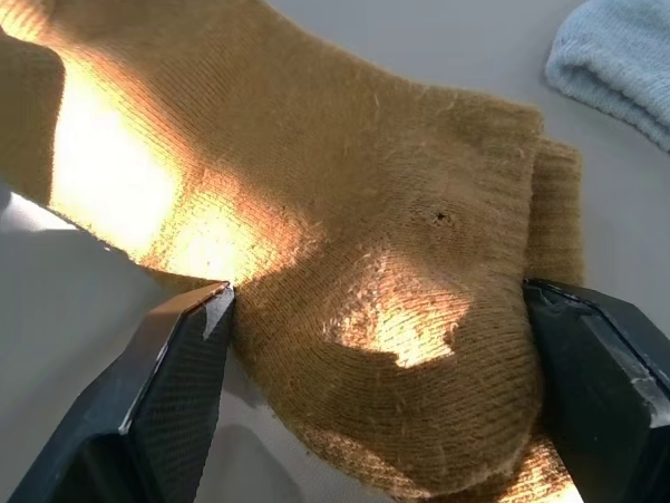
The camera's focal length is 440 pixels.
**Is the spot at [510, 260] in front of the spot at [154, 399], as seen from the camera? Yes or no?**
No

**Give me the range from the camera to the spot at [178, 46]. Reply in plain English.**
The estimated depth of the spot at [178, 46] from the camera is 4.7 in.

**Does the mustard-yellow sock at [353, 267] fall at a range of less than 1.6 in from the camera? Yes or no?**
No

